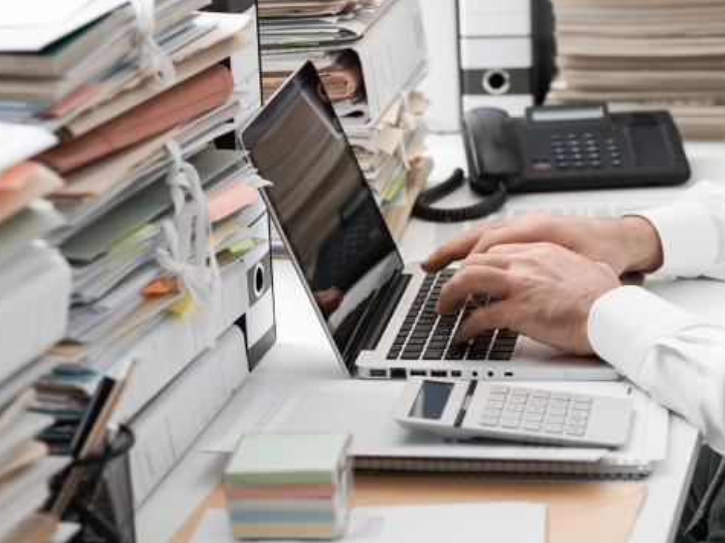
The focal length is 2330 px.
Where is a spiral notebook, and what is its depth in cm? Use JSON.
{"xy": [426, 449], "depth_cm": 150.3}
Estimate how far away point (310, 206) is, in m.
1.68
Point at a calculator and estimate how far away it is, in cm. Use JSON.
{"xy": [512, 414], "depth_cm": 152.5}
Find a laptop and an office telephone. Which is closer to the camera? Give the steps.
Laptop: at (370, 258), depth ≈ 178.0 cm
Office telephone: at (559, 154), depth ≈ 214.8 cm
Depths: 178.0 < 214.8
Closer to the camera: laptop
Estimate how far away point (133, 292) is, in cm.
145.8
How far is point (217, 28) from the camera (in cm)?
157.1
